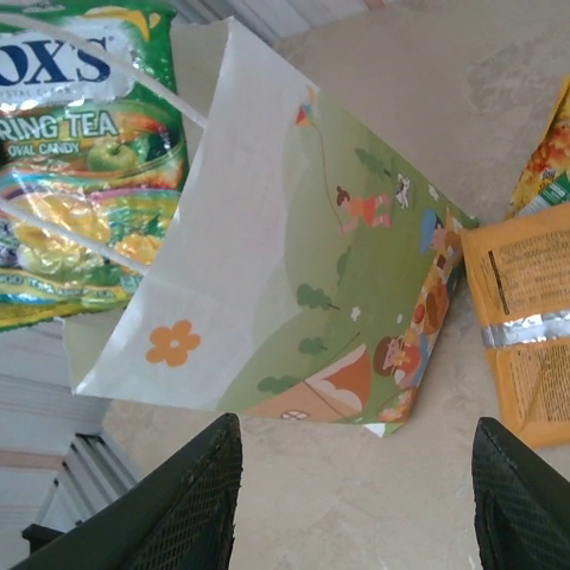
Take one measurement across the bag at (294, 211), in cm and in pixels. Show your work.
True size: about 18.5 cm
Edge pixels: (222, 408), (335, 103)
Size in the image = sqrt((335 - 222)^2 + (408 - 103)^2) = 325 px
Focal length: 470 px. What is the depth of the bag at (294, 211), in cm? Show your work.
Depth = focal length * true size / size in the image = 470 * 18.5 / 325 = 26.8 cm
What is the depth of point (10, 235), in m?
0.232
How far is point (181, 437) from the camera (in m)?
0.580
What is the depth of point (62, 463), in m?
0.754
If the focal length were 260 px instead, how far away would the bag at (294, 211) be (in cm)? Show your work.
Depth = focal length * true size / size in the image = 260 * 18.5 / 325 = 14.8 cm
